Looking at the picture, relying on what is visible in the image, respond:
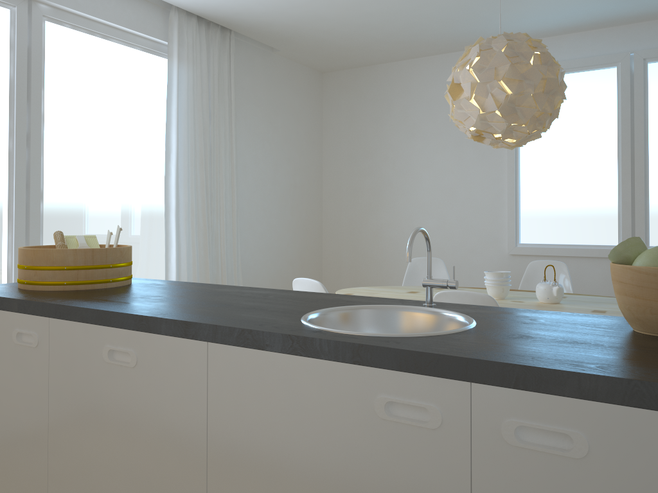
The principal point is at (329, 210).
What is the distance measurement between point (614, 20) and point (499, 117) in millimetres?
2103

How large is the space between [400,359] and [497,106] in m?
2.21

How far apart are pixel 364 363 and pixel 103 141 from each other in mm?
3178

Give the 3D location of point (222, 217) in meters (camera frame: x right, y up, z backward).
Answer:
(-0.83, -0.06, -4.43)

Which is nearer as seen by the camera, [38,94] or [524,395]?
[524,395]

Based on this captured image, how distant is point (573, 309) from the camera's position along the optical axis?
293cm

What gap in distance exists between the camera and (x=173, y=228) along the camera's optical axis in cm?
403

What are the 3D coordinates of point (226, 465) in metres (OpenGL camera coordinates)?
(-0.22, -0.56, -1.24)

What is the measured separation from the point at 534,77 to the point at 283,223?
2.91m

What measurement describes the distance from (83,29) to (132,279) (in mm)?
2132

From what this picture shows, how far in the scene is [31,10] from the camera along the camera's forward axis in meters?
3.30

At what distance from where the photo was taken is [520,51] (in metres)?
2.94

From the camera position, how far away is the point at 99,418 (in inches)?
57.8

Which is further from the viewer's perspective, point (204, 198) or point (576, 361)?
point (204, 198)

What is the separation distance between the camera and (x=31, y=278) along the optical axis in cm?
188

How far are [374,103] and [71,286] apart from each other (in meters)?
4.10

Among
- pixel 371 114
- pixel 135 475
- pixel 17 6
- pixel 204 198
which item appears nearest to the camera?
pixel 135 475

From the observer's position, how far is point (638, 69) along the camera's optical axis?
170 inches

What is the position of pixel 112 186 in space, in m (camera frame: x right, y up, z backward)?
(-1.44, 0.16, -3.79)

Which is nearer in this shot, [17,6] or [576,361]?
[576,361]

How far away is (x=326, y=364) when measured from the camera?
3.63ft

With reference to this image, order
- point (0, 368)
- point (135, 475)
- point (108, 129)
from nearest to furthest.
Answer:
point (135, 475) < point (0, 368) < point (108, 129)

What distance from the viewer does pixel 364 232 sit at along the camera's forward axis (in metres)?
5.58
